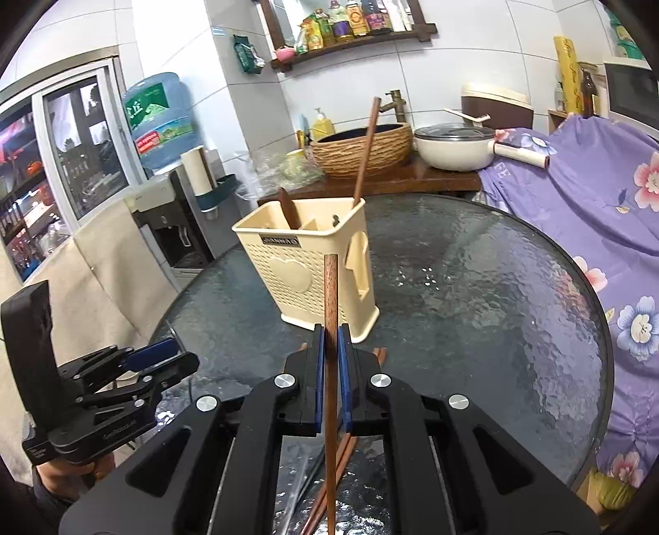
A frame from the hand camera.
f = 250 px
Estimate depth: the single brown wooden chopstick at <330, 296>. 12.7 cm.
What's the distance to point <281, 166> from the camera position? 91.9 cm.
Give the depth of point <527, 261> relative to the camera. 31.6 cm.
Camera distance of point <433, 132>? 67.2 cm.
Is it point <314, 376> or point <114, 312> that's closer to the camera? Point <314, 376>.
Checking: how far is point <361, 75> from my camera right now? 89.9 cm.
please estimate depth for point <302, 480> 17.2 cm.
